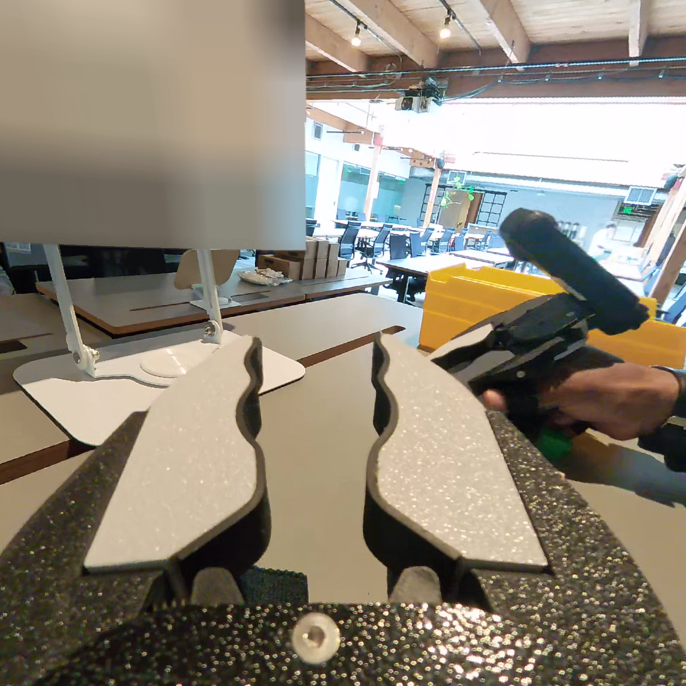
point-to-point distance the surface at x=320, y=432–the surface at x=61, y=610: 264 mm
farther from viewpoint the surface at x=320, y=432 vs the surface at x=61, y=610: the surface at x=320, y=432
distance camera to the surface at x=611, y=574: 61 mm
